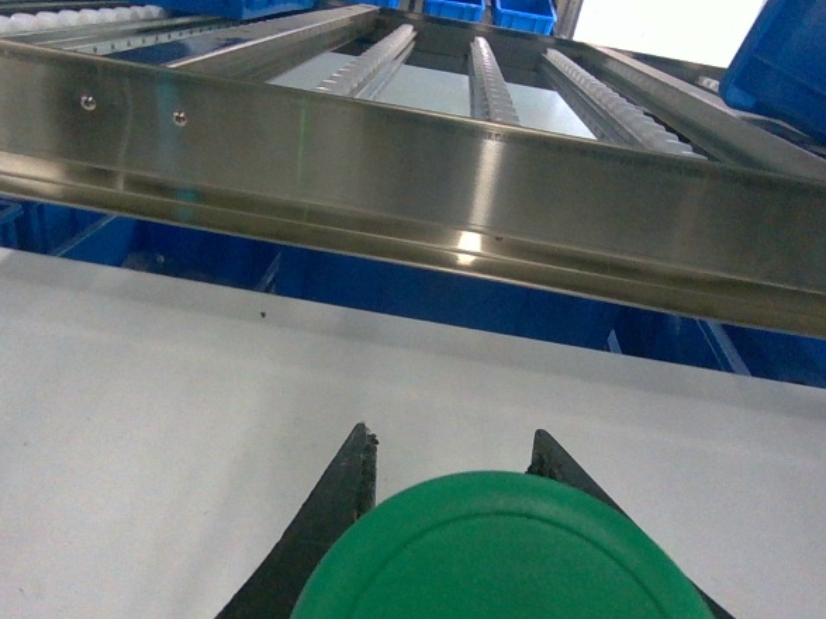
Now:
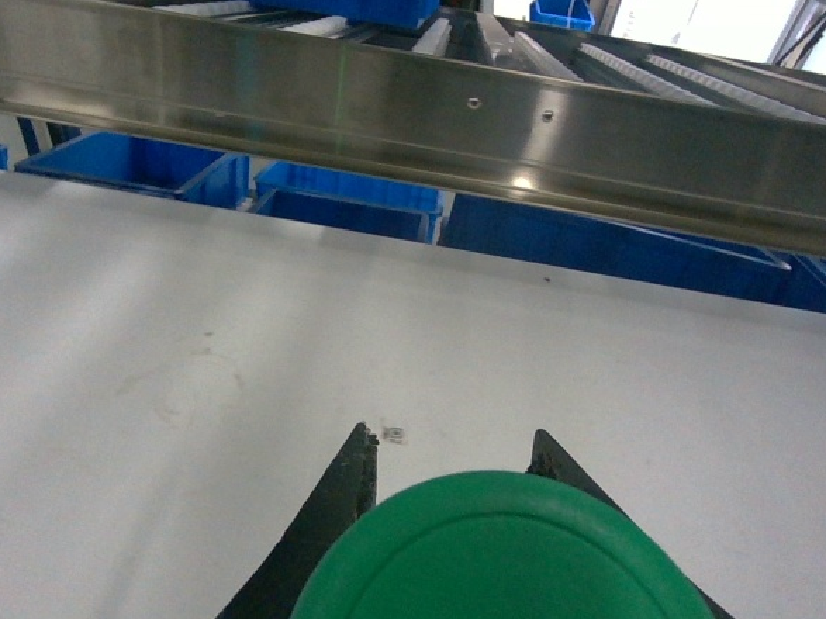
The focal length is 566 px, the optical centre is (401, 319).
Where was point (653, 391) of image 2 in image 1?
[607, 383]
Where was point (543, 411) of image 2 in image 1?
[493, 403]
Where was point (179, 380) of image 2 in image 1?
[120, 373]
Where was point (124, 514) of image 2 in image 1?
[52, 508]
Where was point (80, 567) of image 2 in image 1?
[1, 563]
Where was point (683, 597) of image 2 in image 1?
on the gripper
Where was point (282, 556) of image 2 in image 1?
on the gripper
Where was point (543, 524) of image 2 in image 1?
on the gripper
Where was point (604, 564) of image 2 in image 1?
on the gripper
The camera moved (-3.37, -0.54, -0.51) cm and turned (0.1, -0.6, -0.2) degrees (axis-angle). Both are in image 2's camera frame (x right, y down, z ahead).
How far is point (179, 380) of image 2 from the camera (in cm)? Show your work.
Same point in image 1: (120, 373)
Lens distortion: small
Corrected for the turn = (120, 373) rotated by (-0.1, 0.6, 0.2) degrees = (127, 373)
Disparity in x = 127 - 179 = -52 px
Pixels from centre = 127 - 401 = -274 px
Depth = (focal length · move right - pixels from centre · move ahead) / disparity = (566 · (-3.37) - (-274) · (-0.51)) / (-52) = (-1907.42 - 139.74) / (-52) = -2047.16 / (-52) = 39.4 cm
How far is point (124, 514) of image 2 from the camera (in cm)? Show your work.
Same point in image 1: (52, 508)
Lens distortion: small
Corrected for the turn = (52, 508) rotated by (-0.1, 0.6, 0.2) degrees = (59, 507)
Disparity in x = 59 - 124 = -65 px
Pixels from centre = 59 - 401 = -342 px
Depth = (focal length · move right - pixels from centre · move ahead) / disparity = (566 · (-3.37) - (-342) · (-0.51)) / (-65) = (-1907.42 - 174.42) / (-65) = -2081.84 / (-65) = 32.0 cm
